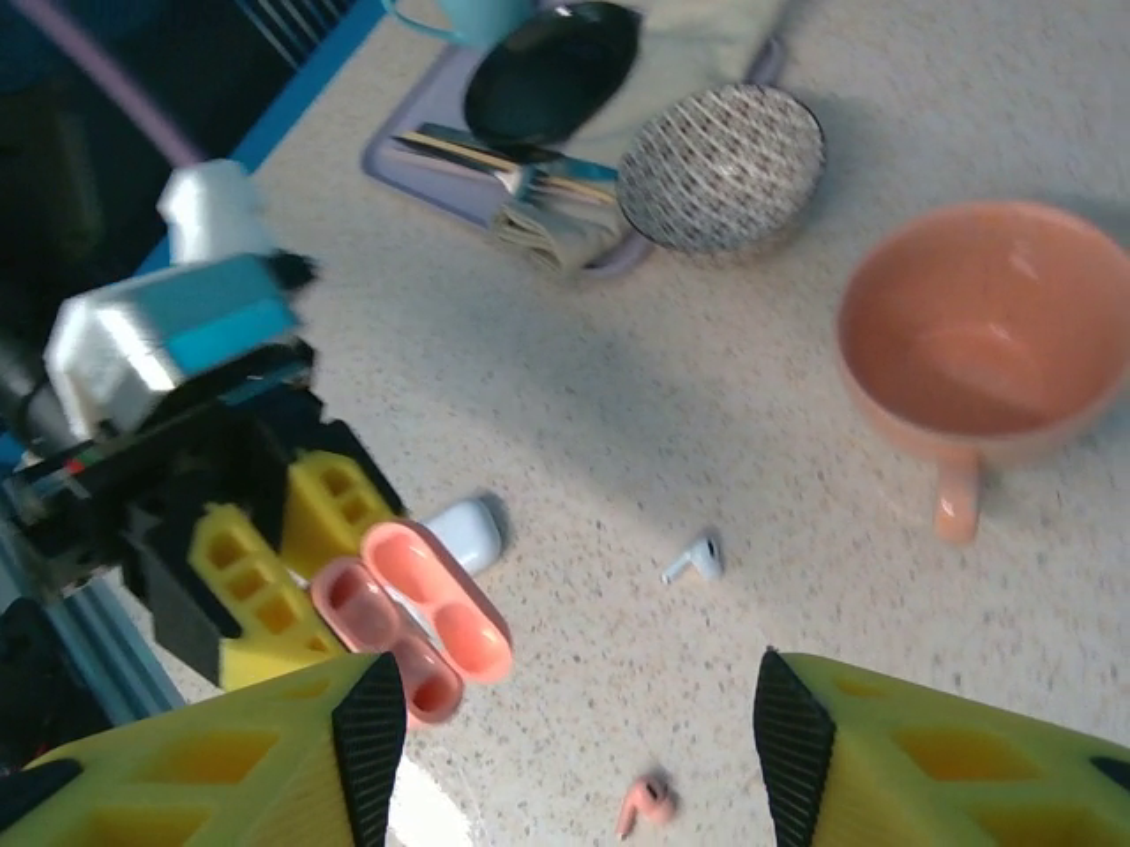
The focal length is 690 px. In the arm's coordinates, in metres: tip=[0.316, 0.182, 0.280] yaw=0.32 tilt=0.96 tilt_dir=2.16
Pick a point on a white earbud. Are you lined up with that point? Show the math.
White earbud: at (693, 558)
Where the gripper would land if lowered vertically: (781, 739)
Error right in the image ≈ -0.032 m
Error up in the image ≈ 0.087 m
Image right, in the arm's axes = (cos(yaw), sin(yaw)) = (cos(0.32), sin(0.32)) = (0.949, 0.315)
Image up, in the arm's axes = (-sin(yaw), cos(yaw)) = (-0.315, 0.949)
Move = error right * image right + error up * image up = -0.032 * (0.949, 0.315) + 0.087 * (-0.315, 0.949) = (-0.058, 0.072) m
Target = tip + move = (0.316, 0.182) + (-0.058, 0.072) = (0.258, 0.254) m
Distance to move = sqrt((-0.058)^2 + 0.072^2) = 0.092 m
Lined up (within 0.02 m)? 0.092 >= 0.02, so no
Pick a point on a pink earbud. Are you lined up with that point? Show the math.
Pink earbud: at (645, 803)
Where the gripper would land if lowered vertically: (781, 739)
Error right in the image ≈ -0.065 m
Error up in the image ≈ -0.027 m
Image right, in the arm's axes = (cos(yaw), sin(yaw)) = (cos(0.32), sin(0.32)) = (0.949, 0.315)
Image up, in the arm's axes = (-sin(yaw), cos(yaw)) = (-0.315, 0.949)
Move = error right * image right + error up * image up = -0.065 * (0.949, 0.315) + (-0.027) * (-0.315, 0.949) = (-0.053, -0.046) m
Target = tip + move = (0.316, 0.182) + (-0.053, -0.046) = (0.263, 0.136) m
Distance to move = sqrt((-0.053)^2 + (-0.046)^2) = 0.070 m
Lined up (within 0.02 m)? 0.070 >= 0.02, so no
